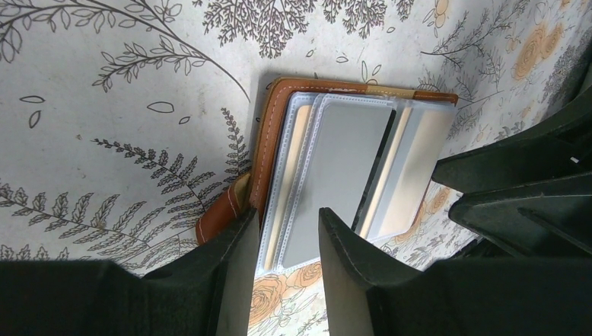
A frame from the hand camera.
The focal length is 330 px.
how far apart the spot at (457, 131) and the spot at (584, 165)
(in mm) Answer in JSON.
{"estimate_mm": 79}
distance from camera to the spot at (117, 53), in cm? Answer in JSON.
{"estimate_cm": 9.4}
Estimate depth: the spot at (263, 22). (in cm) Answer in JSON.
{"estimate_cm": 11.7}
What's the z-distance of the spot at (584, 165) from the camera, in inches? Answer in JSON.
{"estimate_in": 8.2}
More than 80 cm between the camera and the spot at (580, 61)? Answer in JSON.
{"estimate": false}
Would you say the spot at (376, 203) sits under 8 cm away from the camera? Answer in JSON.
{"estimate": false}
